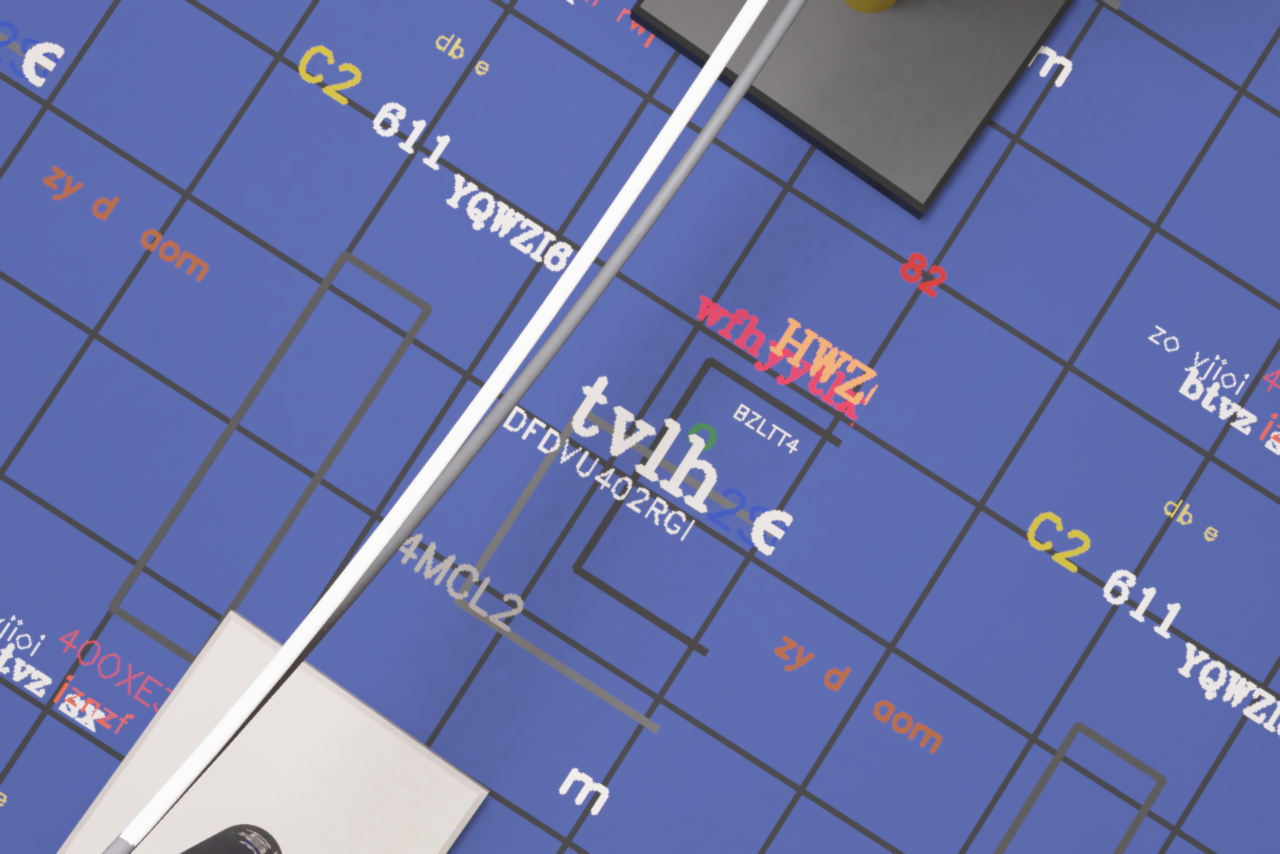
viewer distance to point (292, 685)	0.774 m
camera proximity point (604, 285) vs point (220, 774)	point (604, 285)
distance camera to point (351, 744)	0.773 m
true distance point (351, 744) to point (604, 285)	0.232 m
